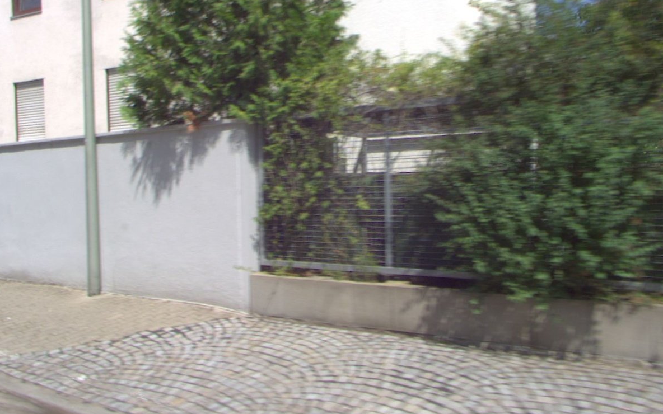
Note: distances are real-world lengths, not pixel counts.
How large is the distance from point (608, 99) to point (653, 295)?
154cm

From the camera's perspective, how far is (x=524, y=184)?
4.54m

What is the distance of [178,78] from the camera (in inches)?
234

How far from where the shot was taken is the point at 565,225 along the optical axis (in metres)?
4.28

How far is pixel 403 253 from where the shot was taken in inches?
213

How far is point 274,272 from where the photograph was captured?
6.01 m

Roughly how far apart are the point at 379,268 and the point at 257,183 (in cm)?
158

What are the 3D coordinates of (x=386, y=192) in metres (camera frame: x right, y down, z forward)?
(0.55, -0.14, 5.66)

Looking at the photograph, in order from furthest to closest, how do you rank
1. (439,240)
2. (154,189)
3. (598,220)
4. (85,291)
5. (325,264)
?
1. (85,291)
2. (154,189)
3. (325,264)
4. (439,240)
5. (598,220)

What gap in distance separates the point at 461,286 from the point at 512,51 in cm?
204

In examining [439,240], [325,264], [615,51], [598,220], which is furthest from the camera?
[325,264]

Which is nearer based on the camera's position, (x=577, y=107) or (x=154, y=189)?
(x=577, y=107)

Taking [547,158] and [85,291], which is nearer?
[547,158]

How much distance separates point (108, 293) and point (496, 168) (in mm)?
5006

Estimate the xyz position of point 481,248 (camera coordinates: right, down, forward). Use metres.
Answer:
(1.22, 0.33, 4.61)

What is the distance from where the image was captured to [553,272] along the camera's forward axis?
4545 mm

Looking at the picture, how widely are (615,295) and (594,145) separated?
1150 millimetres

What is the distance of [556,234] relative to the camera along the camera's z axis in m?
4.27

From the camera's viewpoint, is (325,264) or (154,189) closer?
(325,264)

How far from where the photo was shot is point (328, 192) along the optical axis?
5.91 meters

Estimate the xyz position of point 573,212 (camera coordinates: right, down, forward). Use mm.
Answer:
(1814, 41, 4277)

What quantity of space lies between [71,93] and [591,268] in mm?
10160

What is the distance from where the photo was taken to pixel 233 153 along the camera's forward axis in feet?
19.3
